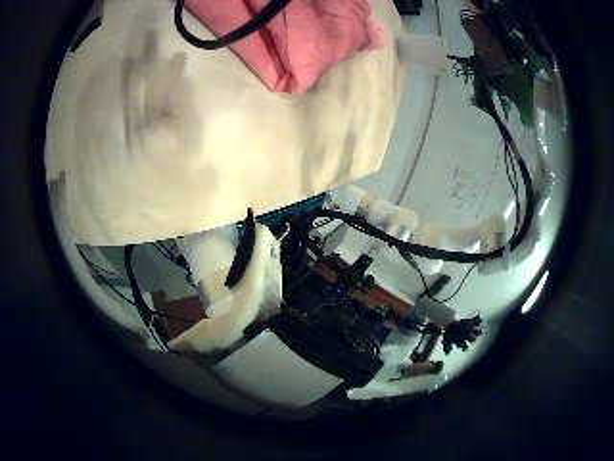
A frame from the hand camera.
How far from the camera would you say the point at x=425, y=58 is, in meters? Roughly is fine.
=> I'd estimate 0.41 m.
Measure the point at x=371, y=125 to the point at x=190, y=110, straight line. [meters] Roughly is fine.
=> Best guess: 0.51 m.
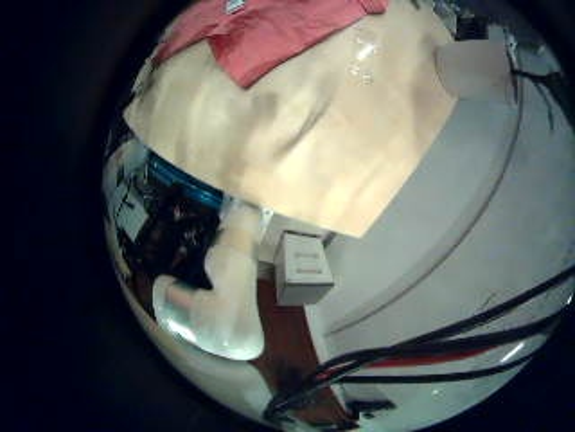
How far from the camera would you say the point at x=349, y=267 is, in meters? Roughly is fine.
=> I'd estimate 0.97 m.
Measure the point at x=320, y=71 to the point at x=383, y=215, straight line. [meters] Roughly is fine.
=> Best guess: 0.87 m.
